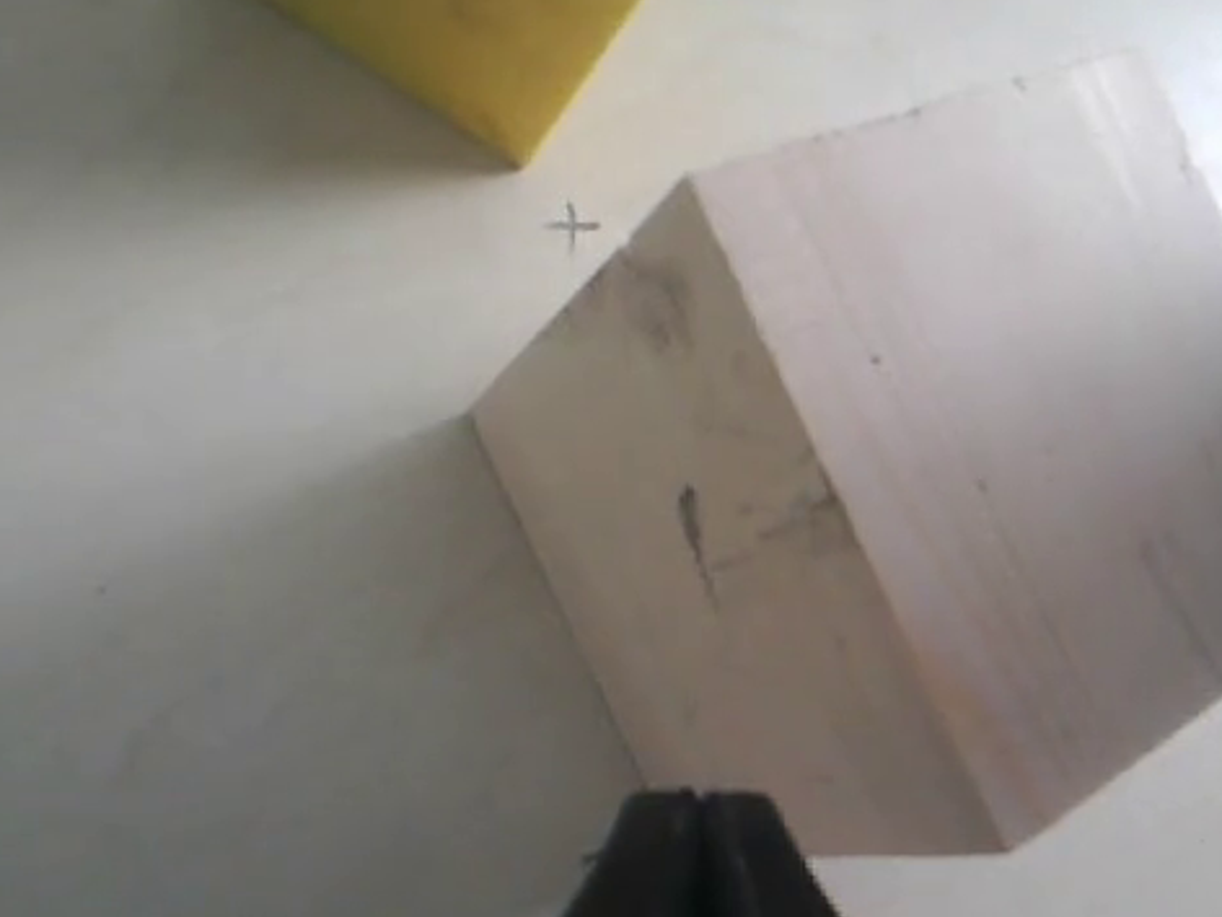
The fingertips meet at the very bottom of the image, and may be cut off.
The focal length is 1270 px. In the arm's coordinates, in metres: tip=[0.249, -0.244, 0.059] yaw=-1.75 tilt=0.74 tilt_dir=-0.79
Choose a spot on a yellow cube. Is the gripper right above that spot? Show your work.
Yellow cube: at (498, 55)
Where the gripper would land: (463, 872)
Offset right in the picture ≈ -0.006 m (measured parallel to the ground, though from here the point appears right of the landing spot)
Offset up in the picture ≈ 0.120 m
Picture right, in the arm's axes = (cos(yaw), sin(yaw)) = (cos(-1.75), sin(-1.75)) = (-0.178, -0.984)
Picture up, in the arm's axes = (-sin(yaw), cos(yaw)) = (0.984, -0.178)
Move = offset right × picture right + offset up × picture up = -0.006 × (-0.178, -0.984) + 0.120 × (0.984, -0.178) = (0.119, -0.015) m
Target = tip + move = (0.249, -0.244) + (0.119, -0.015) = (0.368, -0.259) m
Length of the move = √(0.119² + (-0.015)²) = 0.120 m
Lined up (within 0.02 m)? 0.120 ≥ 0.02, so no
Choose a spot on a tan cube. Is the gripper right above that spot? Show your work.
Tan cube: at (917, 475)
Where the gripper would land: (463, 872)
Offset right in the picture ≈ 0.015 m
Offset up in the picture ≈ 0.039 m
Picture right, in the arm's axes = (cos(yaw), sin(yaw)) = (cos(-1.75), sin(-1.75)) = (-0.178, -0.984)
Picture up, in the arm's axes = (-sin(yaw), cos(yaw)) = (0.984, -0.178)
Move = offset right × picture right + offset up × picture up = 0.015 × (-0.178, -0.984) + 0.039 × (0.984, -0.178) = (0.036, -0.022) m
Target = tip + move = (0.249, -0.244) + (0.036, -0.022) = (0.285, -0.266) m
Length of the move = √(0.036² + (-0.022)²) = 0.042 m
Lined up (within 0.02 m)? 0.042 ≥ 0.02, so no
